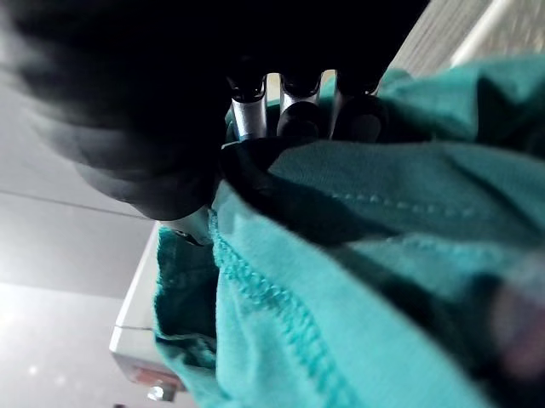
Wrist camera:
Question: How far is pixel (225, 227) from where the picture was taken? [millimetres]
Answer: 75 millimetres

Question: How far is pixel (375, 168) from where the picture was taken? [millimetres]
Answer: 66 millimetres

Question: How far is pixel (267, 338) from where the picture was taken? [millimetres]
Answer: 67 millimetres

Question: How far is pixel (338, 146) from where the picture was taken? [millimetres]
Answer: 70 millimetres

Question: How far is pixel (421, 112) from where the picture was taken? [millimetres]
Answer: 106 millimetres

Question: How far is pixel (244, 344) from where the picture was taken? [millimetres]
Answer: 72 millimetres

